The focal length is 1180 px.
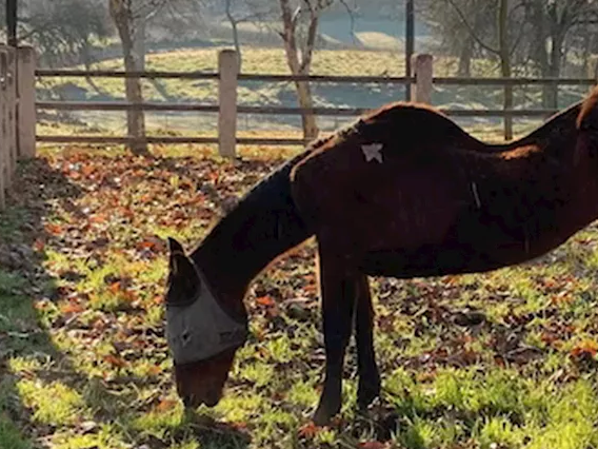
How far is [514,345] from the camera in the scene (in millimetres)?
5868

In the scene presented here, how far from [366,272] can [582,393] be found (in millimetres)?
1099

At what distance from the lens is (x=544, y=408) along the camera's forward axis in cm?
474

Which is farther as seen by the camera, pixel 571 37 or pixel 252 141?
pixel 571 37

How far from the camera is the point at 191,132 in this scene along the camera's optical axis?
2677 cm

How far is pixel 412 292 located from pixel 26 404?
2.86m

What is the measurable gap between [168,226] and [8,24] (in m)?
6.55

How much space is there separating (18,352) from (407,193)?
226cm

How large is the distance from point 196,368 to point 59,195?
23.3ft

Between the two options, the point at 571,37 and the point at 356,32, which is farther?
the point at 356,32

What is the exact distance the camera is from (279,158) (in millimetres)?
14867

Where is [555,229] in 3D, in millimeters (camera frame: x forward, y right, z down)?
(4499, 986, 17)

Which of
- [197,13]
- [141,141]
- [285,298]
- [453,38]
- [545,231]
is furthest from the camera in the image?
[197,13]

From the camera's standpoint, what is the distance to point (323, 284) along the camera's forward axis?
185 inches

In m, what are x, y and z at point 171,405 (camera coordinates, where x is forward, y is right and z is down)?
(4.92, -0.52, 0.74)

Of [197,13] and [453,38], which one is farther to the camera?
[197,13]

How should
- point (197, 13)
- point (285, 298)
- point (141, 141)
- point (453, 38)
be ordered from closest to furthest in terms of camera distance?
point (285, 298)
point (141, 141)
point (453, 38)
point (197, 13)

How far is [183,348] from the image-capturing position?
4606 millimetres

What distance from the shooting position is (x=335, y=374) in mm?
4683

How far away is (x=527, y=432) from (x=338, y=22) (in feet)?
182

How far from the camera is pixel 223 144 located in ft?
48.5

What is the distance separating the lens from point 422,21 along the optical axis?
38867 millimetres

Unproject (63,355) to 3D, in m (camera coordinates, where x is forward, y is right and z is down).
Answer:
(5.74, -1.10, 0.62)
